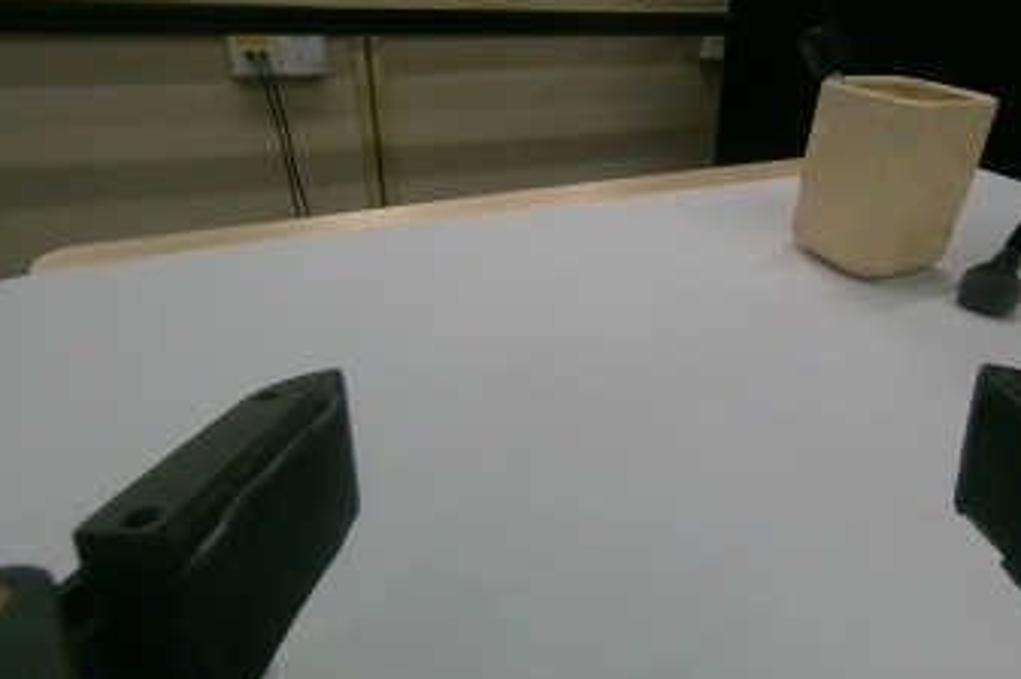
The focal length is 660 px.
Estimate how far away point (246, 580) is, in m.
0.07
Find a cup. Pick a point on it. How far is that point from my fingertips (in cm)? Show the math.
Where the fingertips would meet: pixel (647, 396), depth ≈ 11.4 cm
Cup: pixel (901, 128), depth ≈ 36.2 cm
Forward = object depth - fingertip depth = 36.2 - 11.4 = 24.8 cm
Right of the fingertips ≈ 16.2 cm
Down from the fingertips ≈ -13.1 cm
Straight-line distance = sqrt(forward^2 + right^2 + down^2) = sqrt(24.8^2 + 16.2^2 + (-13.1)^2) = 32.4 cm
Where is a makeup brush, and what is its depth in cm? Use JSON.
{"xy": [989, 289], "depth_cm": 37.8}
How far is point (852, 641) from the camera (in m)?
0.20
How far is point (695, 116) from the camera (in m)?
1.81
